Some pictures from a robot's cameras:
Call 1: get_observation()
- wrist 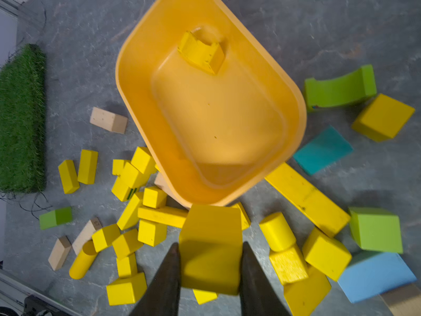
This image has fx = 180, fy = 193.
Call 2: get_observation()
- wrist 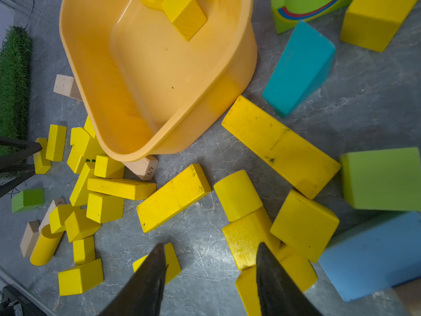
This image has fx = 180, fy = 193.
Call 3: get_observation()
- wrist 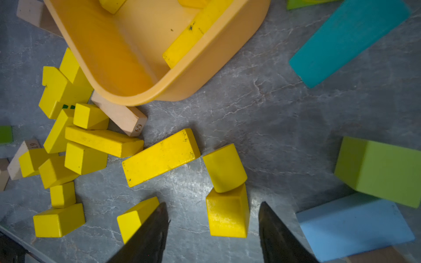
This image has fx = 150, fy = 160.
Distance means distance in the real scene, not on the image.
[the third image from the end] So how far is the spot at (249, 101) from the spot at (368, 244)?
Best guess: 18.4cm.

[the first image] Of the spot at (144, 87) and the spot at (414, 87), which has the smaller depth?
The closer one is the spot at (414, 87).

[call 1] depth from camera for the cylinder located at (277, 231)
Depth: 19.7cm.

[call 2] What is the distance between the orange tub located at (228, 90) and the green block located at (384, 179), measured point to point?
Around 10.6cm, point to point.

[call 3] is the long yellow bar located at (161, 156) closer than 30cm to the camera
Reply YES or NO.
YES

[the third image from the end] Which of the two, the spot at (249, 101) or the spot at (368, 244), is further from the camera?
Probably the spot at (249, 101).

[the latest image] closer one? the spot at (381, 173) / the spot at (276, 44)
The spot at (381, 173).

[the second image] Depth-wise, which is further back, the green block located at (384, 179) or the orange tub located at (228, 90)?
Looks like the orange tub.

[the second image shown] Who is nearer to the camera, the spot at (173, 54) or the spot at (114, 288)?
The spot at (173, 54) is the nearer one.

